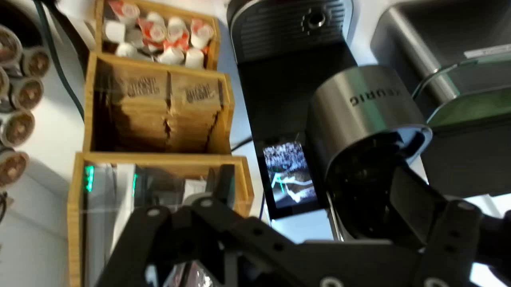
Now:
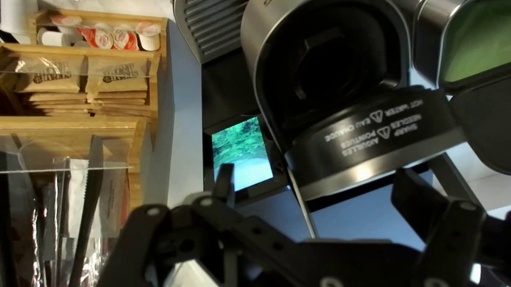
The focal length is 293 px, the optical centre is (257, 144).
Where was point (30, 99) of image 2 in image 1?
[122, 108]
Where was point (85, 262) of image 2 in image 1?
hidden
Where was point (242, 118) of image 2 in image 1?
[287, 140]
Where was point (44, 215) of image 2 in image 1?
hidden
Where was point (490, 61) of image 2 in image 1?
[455, 116]
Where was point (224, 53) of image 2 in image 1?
[260, 58]
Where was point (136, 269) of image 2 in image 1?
on the gripper
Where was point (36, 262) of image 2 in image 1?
hidden
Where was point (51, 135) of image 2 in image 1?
[177, 166]
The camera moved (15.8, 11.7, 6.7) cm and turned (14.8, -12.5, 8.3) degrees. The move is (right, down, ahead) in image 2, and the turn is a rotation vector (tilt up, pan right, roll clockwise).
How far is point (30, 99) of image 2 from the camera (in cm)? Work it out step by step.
Same point in image 1: (122, 108)
Lens distortion: small
Without the rotation = (122, 108) rotated by (-14.8, 12.5, -8.3) degrees = (195, 198)
Disparity in x = 195 - 30 = 165 px
Pixels from centre = 195 - 257 = -62 px
Depth = (focal length * move right - pixels from centre * move ahead) / disparity = (293 * 15.8 - (-62) * 6.7) / 165 = (4629.4 - (-415.4)) / 165 = 5044.8 / 165 = 30.6 cm
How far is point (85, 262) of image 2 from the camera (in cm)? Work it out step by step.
Same point in image 1: hidden, so can't triangulate
Depth by eye ≈ 24.0 cm
